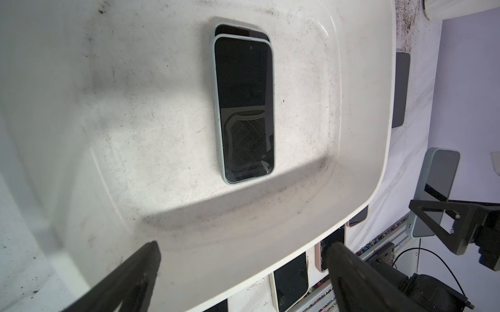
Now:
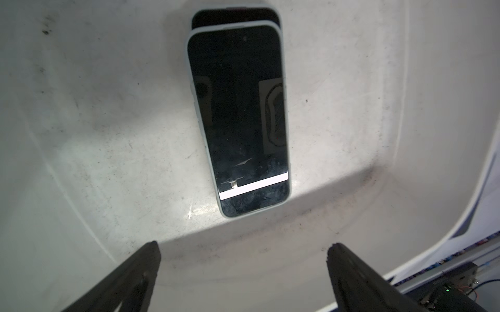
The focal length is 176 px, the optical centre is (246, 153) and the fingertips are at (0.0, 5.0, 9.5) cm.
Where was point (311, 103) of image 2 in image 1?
[286, 103]
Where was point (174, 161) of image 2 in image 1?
[187, 133]
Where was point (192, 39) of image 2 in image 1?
[218, 40]
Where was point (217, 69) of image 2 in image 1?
[230, 66]
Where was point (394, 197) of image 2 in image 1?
[340, 177]
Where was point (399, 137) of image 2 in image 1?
[340, 134]
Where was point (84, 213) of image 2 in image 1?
[102, 170]
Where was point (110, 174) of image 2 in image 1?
[129, 138]
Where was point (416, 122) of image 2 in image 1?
[349, 124]
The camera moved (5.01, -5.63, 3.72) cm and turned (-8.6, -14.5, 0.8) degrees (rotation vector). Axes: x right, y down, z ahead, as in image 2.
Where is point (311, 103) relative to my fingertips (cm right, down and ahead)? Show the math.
Same point in image 1: (286, 103)
Lens distortion: small
Corrected for the turn = (286, 103) rotated by (8.6, 14.5, -0.8) degrees = (340, 65)
Parallax in y = 65 - 103 = -38 px
Pixels from centre = 65 - 153 = -88 px
Depth = (focal length × move down - pixels from centre × move ahead) / parallax = (176 × (-5.63) - (-88) × 3.72) / (-38) = (-990.88 - (-327.36)) / (-38) = -663.52 / (-38) = 17.5 cm
Right of the camera ≈ 6.5 cm
Down from the camera ≈ -4.7 cm
Offset = (right, down, depth) - fingertips = (6.5, -4.7, 17.5) - (0.0, 5.0, 9.5) = (6.5, -9.7, 8.0) cm
Is that point where the fingertips would close? no
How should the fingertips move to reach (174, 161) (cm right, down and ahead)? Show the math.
Same point in image 1: (187, 133)
Lens distortion: small
Corrected for the turn = (187, 133) rotated by (8.6, 14.5, -0.8) degrees = (232, 108)
Parallax in x = 232 - 174 = 58 px
Pixels from centre = 232 - 246 = -14 px
Depth = (focal length × move right - pixels from centre × move ahead) / parallax = (176 × 5.01 - (-14) × 3.72) / 58 = (881.76 - (-52.08)) / 58 = 933.84 / 58 = 16.1 cm
Right of the camera ≈ -6.5 cm
Down from the camera ≈ 0.6 cm
Offset = (right, down, depth) - fingertips = (-6.5, 0.6, 16.1) - (0.0, 5.0, 9.5) = (-6.5, -4.4, 6.6) cm
Is that point where the fingertips would close? no
